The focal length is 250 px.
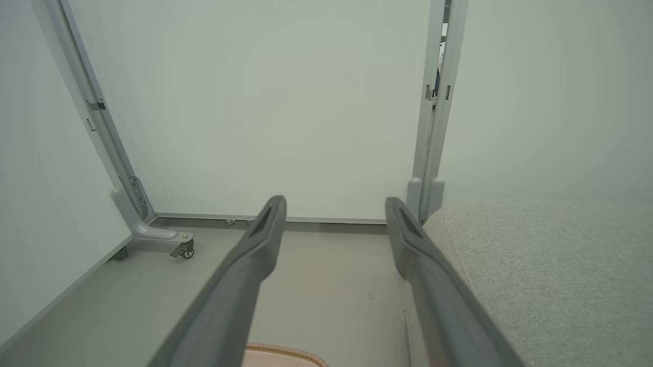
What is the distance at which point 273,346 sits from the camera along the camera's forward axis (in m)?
0.423

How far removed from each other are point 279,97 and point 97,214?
0.630 metres

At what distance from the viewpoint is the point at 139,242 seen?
912mm

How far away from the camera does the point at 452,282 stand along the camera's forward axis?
69 millimetres

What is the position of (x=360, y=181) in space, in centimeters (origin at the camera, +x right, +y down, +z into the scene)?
(11.1, -0.6, 78.0)

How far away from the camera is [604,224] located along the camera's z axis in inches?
12.87

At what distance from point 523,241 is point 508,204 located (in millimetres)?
108

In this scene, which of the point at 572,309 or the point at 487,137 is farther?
the point at 487,137

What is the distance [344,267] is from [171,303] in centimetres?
49.5

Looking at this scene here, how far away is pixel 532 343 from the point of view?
0.221m

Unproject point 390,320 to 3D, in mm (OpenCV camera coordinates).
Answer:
(156, 332, 600)

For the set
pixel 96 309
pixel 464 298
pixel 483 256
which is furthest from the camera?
pixel 96 309

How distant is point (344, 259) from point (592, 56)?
0.815m

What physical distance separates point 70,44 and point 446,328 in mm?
1024

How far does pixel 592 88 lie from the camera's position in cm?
57.8

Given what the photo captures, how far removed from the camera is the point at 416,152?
71.7 centimetres

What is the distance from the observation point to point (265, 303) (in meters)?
0.668

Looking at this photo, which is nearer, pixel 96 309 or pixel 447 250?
pixel 447 250

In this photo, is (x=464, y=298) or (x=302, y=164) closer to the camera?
(x=464, y=298)

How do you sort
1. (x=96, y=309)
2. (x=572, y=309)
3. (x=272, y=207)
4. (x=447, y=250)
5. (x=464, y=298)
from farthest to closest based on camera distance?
(x=96, y=309) > (x=447, y=250) > (x=572, y=309) > (x=272, y=207) > (x=464, y=298)

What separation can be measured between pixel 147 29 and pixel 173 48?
8.2 centimetres

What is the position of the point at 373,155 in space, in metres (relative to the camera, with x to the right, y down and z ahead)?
(0.141, -0.082, 0.737)

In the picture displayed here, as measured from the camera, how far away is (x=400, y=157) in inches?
28.78
